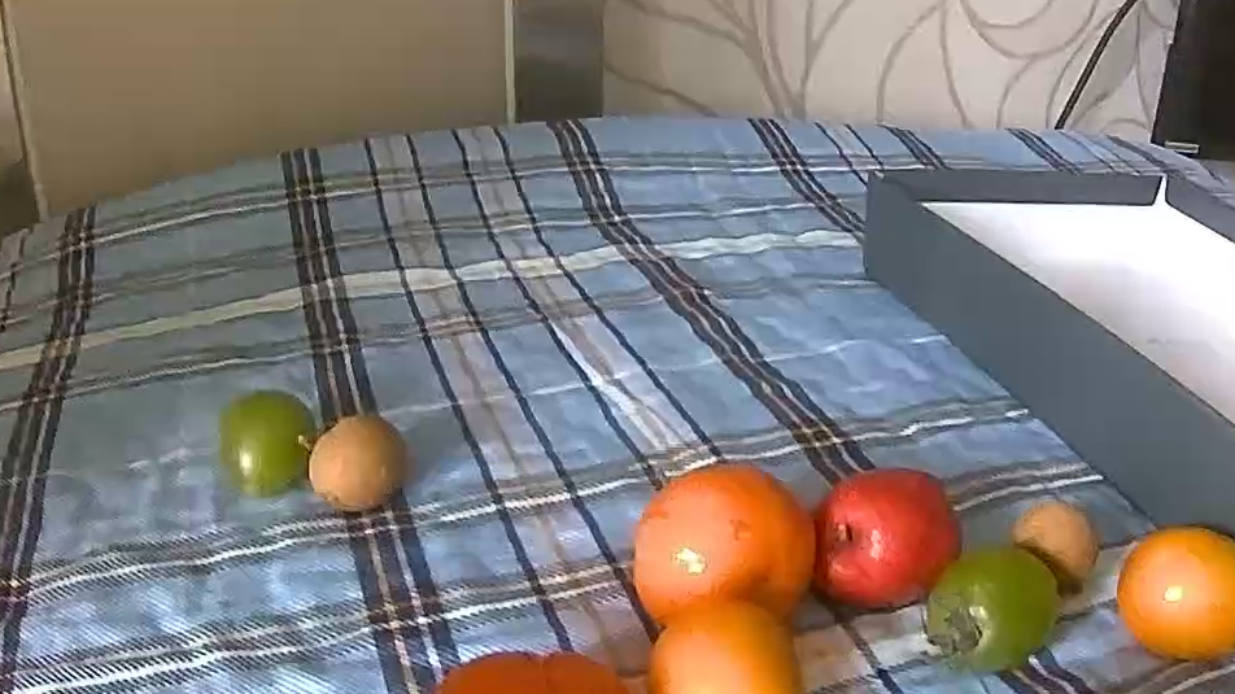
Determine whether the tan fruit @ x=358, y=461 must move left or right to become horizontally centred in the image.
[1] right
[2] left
[1] right
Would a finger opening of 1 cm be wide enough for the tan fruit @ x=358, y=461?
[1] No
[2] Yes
[1] No
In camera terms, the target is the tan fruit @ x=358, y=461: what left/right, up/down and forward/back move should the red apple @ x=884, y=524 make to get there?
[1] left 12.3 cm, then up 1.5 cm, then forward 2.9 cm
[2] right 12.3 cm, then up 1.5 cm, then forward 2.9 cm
[1] left 12.3 cm, then up 1.5 cm, then forward 2.9 cm
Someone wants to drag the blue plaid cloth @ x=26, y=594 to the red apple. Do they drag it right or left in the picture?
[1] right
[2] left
[1] right
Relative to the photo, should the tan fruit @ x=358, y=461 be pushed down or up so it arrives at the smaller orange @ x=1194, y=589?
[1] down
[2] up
[1] down
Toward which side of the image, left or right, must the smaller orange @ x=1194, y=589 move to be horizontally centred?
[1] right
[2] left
[2] left
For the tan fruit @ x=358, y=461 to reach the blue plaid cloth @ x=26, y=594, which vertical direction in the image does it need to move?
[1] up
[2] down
[2] down
